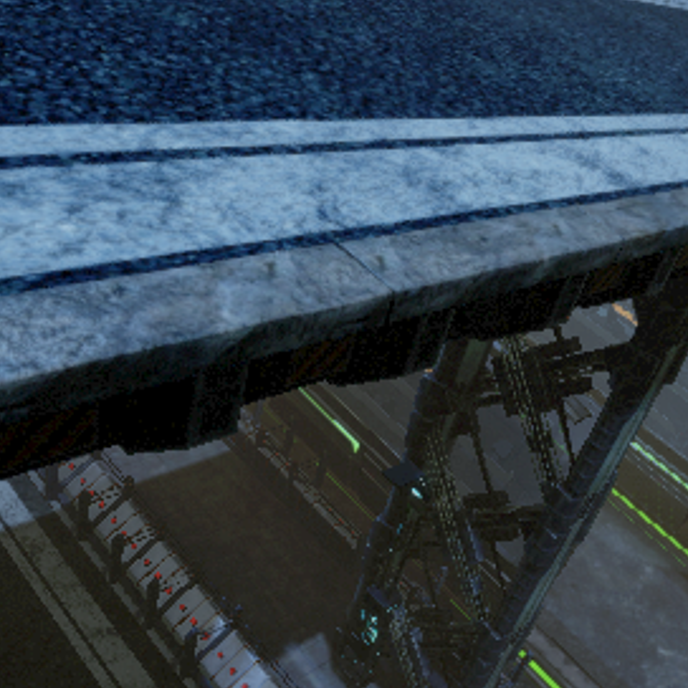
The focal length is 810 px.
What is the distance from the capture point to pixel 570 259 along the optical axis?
291cm

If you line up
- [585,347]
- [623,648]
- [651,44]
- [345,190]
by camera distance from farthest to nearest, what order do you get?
[585,347], [623,648], [651,44], [345,190]

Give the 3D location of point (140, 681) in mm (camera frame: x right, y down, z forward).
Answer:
(-3321, 5781, 14278)

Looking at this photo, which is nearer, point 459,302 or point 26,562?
point 459,302

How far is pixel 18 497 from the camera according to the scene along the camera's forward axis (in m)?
17.2

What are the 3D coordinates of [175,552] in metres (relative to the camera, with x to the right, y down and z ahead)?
(-2.98, 3.94, 15.72)

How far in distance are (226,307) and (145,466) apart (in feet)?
55.8

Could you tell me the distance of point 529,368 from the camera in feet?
33.3

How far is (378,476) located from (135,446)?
13986 mm

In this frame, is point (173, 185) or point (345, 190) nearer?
point (173, 185)

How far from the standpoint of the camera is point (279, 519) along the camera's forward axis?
703 inches

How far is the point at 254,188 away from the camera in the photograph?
2727 millimetres

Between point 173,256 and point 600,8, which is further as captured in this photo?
point 600,8

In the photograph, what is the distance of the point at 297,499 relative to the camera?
17.8 metres

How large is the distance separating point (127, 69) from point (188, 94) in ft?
0.79

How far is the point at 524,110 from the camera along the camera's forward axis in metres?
4.25

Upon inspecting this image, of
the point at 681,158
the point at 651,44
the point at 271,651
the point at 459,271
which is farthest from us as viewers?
the point at 271,651

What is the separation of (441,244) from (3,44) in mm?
1690

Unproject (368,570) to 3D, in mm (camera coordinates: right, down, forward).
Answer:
(490, 3907, 13810)

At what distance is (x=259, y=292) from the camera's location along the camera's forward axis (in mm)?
2193

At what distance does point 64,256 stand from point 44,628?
14307mm

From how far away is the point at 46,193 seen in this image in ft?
7.88

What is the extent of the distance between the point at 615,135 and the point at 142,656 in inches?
521
